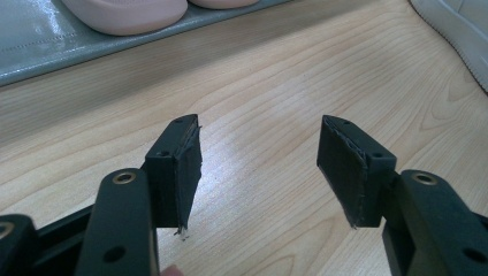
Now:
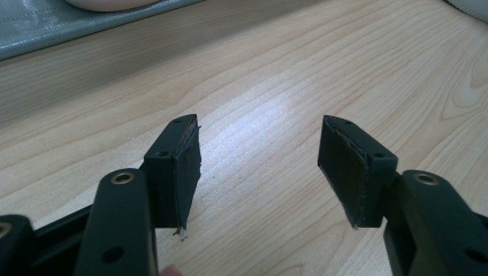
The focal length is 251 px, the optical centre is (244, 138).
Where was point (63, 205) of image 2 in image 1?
[86, 199]
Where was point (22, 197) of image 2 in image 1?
[51, 192]
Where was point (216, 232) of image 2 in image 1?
[218, 225]
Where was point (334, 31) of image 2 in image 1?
[323, 51]
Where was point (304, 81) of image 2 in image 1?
[296, 95]
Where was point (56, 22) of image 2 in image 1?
[81, 44]
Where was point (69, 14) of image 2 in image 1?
[91, 37]
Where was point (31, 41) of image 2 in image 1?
[60, 61]
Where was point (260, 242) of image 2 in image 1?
[257, 234]
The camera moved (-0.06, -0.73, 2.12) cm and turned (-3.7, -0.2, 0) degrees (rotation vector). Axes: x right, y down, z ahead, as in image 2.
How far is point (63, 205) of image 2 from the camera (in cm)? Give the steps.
Same point in image 1: (86, 199)
Lens distortion: small
Without the rotation = (86, 199) rotated by (3.7, 0.2, 0) degrees = (89, 182)
Shift in x = 89 − 63 = 26 px
Pixels from centre = 89 − 244 = -155 px
Depth = (focal length × move right − pixels from centre × move ahead) ÷ shift = (251 × (-0.06) − (-155) × 2.12) ÷ 26 = (-15.06 − (-328.6)) ÷ 26 = 313.54 ÷ 26 = 12.1 cm
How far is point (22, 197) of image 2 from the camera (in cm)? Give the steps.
Same point in image 1: (51, 192)
Lens distortion: small
Without the rotation = (51, 192) rotated by (3.7, 0.2, 0) degrees = (55, 175)
Shift in x = 55 − 22 = 33 px
Pixels from centre = 55 − 244 = -189 px
Depth = (focal length × move right − pixels from centre × move ahead) ÷ shift = (251 × (-0.06) − (-189) × 2.12) ÷ 33 = (-15.06 − (-400.68)) ÷ 33 = 385.62 ÷ 33 = 11.7 cm
